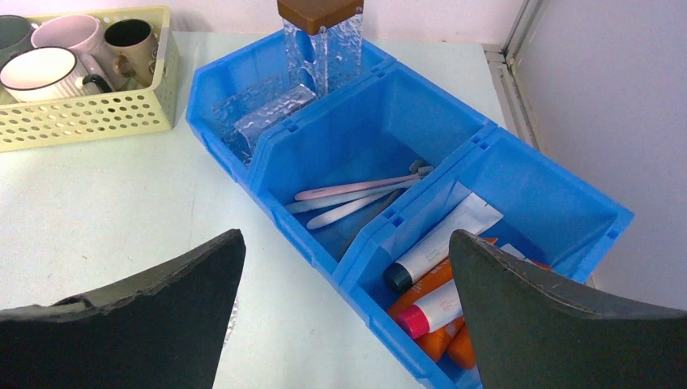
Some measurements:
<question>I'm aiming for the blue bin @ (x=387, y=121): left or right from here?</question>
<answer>I'd say right.</answer>
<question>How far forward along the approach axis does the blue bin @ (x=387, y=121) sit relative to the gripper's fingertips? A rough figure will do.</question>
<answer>That'd be 0.32 m.</answer>
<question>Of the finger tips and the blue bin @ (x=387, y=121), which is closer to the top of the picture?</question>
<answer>The blue bin @ (x=387, y=121) is closer to the top edge than the finger tips.</answer>
